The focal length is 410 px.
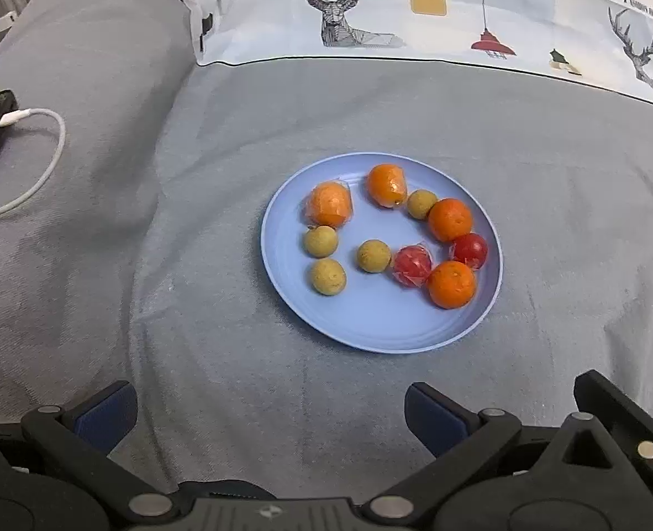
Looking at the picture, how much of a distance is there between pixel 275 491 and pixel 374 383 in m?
0.103

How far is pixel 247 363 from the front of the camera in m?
0.289

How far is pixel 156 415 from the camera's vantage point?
254mm

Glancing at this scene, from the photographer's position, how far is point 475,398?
28.0cm

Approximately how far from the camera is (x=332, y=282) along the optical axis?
1.013 ft

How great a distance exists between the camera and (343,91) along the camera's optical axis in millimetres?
477

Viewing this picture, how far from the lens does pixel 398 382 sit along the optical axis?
0.286 meters

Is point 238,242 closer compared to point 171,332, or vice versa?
point 171,332

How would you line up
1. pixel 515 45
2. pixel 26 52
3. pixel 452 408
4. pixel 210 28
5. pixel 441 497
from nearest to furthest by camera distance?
pixel 441 497 < pixel 452 408 < pixel 26 52 < pixel 210 28 < pixel 515 45

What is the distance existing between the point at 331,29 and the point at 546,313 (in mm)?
504

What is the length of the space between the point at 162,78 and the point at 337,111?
0.200 metres

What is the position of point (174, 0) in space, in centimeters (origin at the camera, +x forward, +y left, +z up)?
(39.3, 17.0, 32.1)

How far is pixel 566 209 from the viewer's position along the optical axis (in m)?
0.386

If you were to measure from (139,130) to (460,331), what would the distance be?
0.307 metres

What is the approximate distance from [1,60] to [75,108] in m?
0.120

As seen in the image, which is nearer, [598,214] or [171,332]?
[171,332]

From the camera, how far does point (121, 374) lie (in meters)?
0.252

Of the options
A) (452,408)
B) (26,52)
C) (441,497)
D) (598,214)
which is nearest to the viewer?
(441,497)

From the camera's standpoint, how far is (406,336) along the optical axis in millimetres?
303

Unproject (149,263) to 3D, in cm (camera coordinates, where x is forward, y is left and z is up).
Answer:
(32.5, 14.9, 0.3)

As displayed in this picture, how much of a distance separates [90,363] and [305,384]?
148 millimetres

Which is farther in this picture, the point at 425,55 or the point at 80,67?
the point at 425,55

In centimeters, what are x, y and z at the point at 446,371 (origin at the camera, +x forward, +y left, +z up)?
(29.1, -9.1, -7.7)
